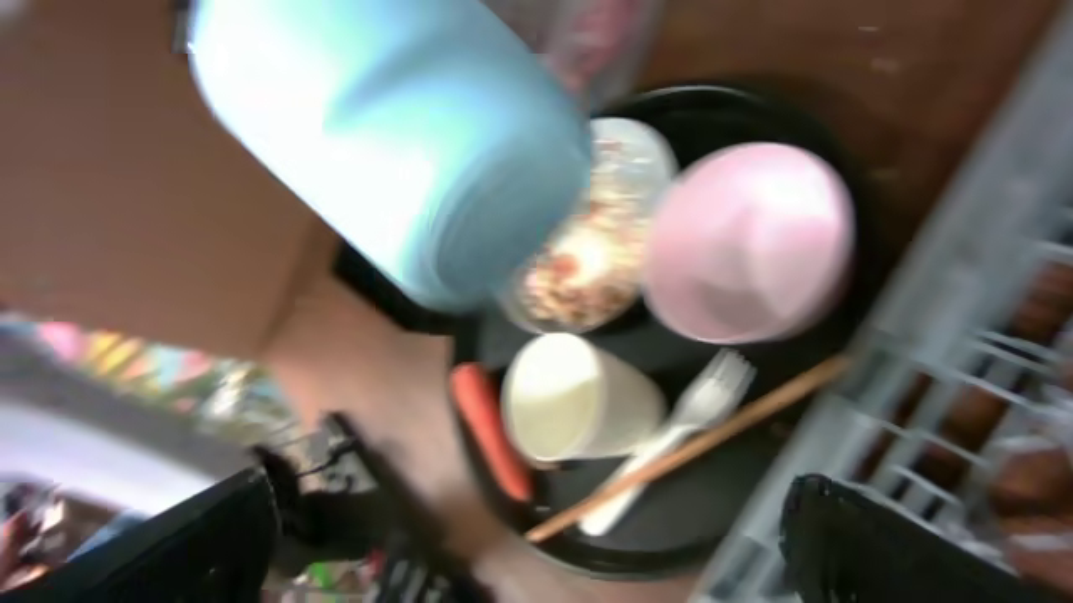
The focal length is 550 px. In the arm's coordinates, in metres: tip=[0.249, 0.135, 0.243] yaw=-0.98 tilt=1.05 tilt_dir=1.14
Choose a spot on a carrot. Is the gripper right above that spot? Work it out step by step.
Carrot: pixel (475, 396)
Spot straight below the gripper: (877, 523)
Error right in the picture: about -0.277 m
Error up in the picture: about 0.102 m
Picture right, in the arm's axes = (cos(yaw), sin(yaw)) = (cos(-0.98), sin(-0.98)) = (0.557, -0.830)
Picture up, in the arm's axes = (-sin(yaw), cos(yaw)) = (0.830, 0.557)
Move = error right * picture right + error up * picture up = -0.277 * (0.557, -0.830) + 0.102 * (0.830, 0.557) = (-0.070, 0.287) m
Target = tip + move = (0.249, 0.135) + (-0.070, 0.287) = (0.179, 0.422) m
Length of the move = sqrt((-0.070)^2 + 0.287^2) = 0.295 m
Lined up (within 0.02 m)? 0.295 >= 0.02, so no
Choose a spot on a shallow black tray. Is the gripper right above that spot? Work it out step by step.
Shallow black tray: pixel (710, 118)
Spot straight below the gripper: (877, 523)
Error right in the picture: about -0.050 m
Error up in the picture: about 0.281 m
Picture right, in the arm's axes = (cos(yaw), sin(yaw)) = (cos(-0.98), sin(-0.98)) = (0.557, -0.830)
Picture up, in the arm's axes = (-sin(yaw), cos(yaw)) = (0.830, 0.557)
Move = error right * picture right + error up * picture up = -0.050 * (0.557, -0.830) + 0.281 * (0.830, 0.557) = (0.205, 0.198) m
Target = tip + move = (0.249, 0.135) + (0.205, 0.198) = (0.454, 0.333) m
Length of the move = sqrt(0.205^2 + 0.198^2) = 0.285 m
Lined up (within 0.02 m)? 0.285 >= 0.02, so no
